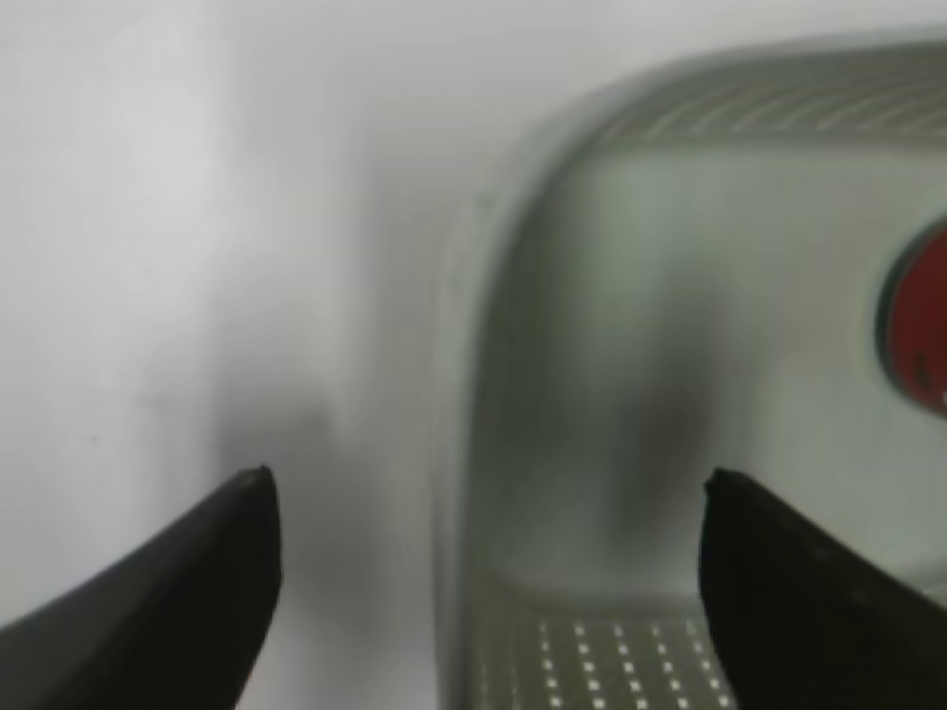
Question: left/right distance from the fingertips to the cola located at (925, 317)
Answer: 10.5cm to the right.

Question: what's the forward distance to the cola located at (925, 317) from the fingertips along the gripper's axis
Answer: 6.6cm.

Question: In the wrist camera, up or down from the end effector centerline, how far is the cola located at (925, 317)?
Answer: 1.5cm up.

